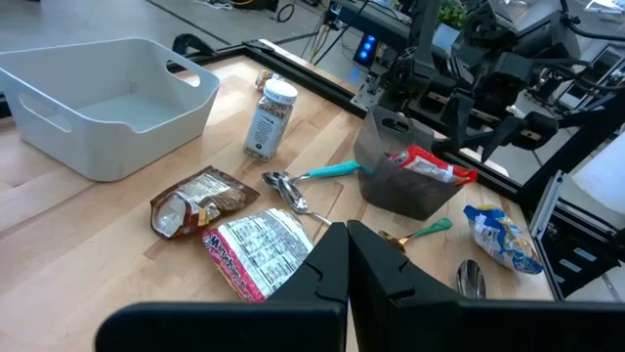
[request] Which is closest to the gripper fingers — the smooth white plastic bin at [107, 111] or the red-and-white packet at [415, 159]?
[reply] The red-and-white packet
[request] Which is closest to the gripper fingers — the brown packet at [209, 196] or the small bottle?
[reply] The brown packet
